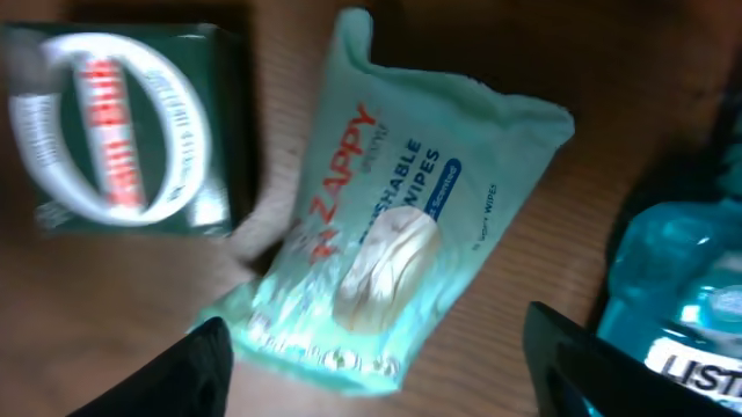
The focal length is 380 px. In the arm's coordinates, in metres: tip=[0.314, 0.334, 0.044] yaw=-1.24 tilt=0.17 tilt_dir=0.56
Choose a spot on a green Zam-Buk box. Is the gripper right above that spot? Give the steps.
Green Zam-Buk box: pixel (116, 127)
Spot straight below the gripper: (369, 309)
Gap right in the image ≈ -0.073 m
Gap up in the image ≈ 0.052 m
Image right, in the arm's axes = (cos(yaw), sin(yaw)) = (cos(-1.24), sin(-1.24)) = (0.325, -0.946)
Image up, in the arm's axes = (-sin(yaw), cos(yaw)) = (0.946, 0.325)
Move = gap right × image right + gap up × image up = -0.073 × (0.325, -0.946) + 0.052 × (0.946, 0.325) = (0.025, 0.086) m
New position = tip + move = (0.314, 0.334) + (0.025, 0.086) = (0.339, 0.420) m
Distance to move = √(0.025² + 0.086²) = 0.090 m
Lined up (within 0.02 m)? 0.090 ≥ 0.02, so no
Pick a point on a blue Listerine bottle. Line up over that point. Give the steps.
Blue Listerine bottle: pixel (684, 301)
Spot straight below the gripper: (369, 309)
Gap right in the image ≈ 0.094 m
Gap up in the image ≈ 0.003 m
Image right, in the arm's axes = (cos(yaw), sin(yaw)) = (cos(-1.24), sin(-1.24)) = (0.325, -0.946)
Image up, in the arm's axes = (-sin(yaw), cos(yaw)) = (0.946, 0.325)
Move = gap right × image right + gap up × image up = 0.094 × (0.325, -0.946) + 0.003 × (0.946, 0.325) = (0.033, -0.088) m
New position = tip + move = (0.314, 0.334) + (0.033, -0.088) = (0.347, 0.246) m
Distance to move = √(0.033² + (-0.088)²) = 0.094 m
Lined up already (within 0.02 m)? 0.094 ≥ 0.02, so no
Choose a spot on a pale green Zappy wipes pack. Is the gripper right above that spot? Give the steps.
Pale green Zappy wipes pack: pixel (394, 220)
Spot straight below the gripper: (369, 309)
Gap right in the image ≈ 0.006 m
Gap up in the image ≈ 0.027 m
Image right, in the arm's axes = (cos(yaw), sin(yaw)) = (cos(-1.24), sin(-1.24)) = (0.325, -0.946)
Image up, in the arm's axes = (-sin(yaw), cos(yaw)) = (0.946, 0.325)
Move = gap right × image right + gap up × image up = 0.006 × (0.325, -0.946) + 0.027 × (0.946, 0.325) = (0.027, 0.003) m
New position = tip + move = (0.314, 0.334) + (0.027, 0.003) = (0.341, 0.337) m
Distance to move = √(0.027² + 0.003²) = 0.027 m
Lined up (within 0.02 m)? 0.027 ≥ 0.02, so no
